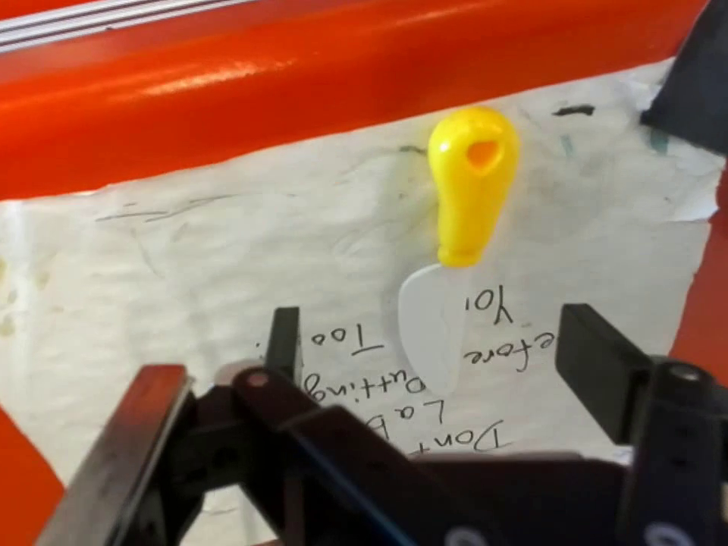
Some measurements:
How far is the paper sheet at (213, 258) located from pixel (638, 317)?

17.9 centimeters.

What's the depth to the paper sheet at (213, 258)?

18.9 centimeters.

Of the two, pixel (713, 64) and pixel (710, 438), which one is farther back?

Pixel (713, 64).

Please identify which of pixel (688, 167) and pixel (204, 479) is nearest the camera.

Pixel (204, 479).

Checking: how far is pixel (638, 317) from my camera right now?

24.3 centimeters.

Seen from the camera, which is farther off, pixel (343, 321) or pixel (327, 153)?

Pixel (343, 321).

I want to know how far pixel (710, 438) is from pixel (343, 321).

13.6 centimeters.

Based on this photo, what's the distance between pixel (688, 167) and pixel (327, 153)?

13.0 centimeters.

